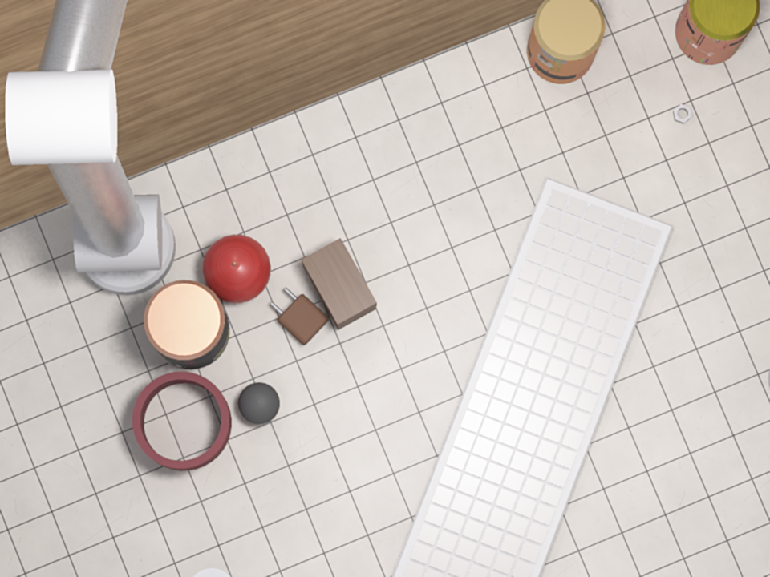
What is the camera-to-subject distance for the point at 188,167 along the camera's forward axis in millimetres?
2630

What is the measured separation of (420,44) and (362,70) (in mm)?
83

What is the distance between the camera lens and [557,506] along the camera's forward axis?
2.58 meters

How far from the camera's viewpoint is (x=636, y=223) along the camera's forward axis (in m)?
2.61

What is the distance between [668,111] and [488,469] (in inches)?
15.31

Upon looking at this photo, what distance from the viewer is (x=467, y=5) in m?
3.55

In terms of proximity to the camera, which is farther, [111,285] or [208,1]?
[208,1]

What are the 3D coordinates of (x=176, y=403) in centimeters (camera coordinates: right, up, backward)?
(-19.8, -11.0, -260.3)

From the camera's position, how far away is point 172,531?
2589 mm

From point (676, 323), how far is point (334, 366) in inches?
12.97

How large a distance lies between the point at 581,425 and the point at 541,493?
0.07 m

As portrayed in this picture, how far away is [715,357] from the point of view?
2.61 meters

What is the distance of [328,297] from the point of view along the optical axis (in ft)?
8.40

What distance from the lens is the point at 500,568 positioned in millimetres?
2571

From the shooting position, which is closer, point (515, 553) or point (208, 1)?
point (515, 553)

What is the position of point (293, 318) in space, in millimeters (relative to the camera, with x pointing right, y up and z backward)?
(-86, -29, -2595)

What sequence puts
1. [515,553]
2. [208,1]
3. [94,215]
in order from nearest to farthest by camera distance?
[94,215]
[515,553]
[208,1]
